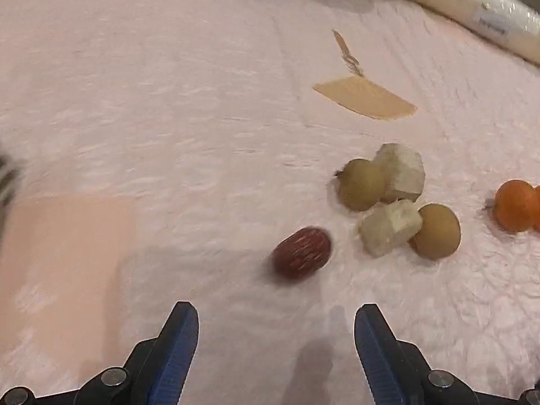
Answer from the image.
**In the camera image, the dark red date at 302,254 is absent from which side of the small tan fruit at 437,239: right or left?
A: left
B: right**
B

**Suppose the dark red date leans over sideways onto the small tan fruit at 437,239. Which side of the dark red date should be propped, left or right, camera's view?
A: left
B: right**
B

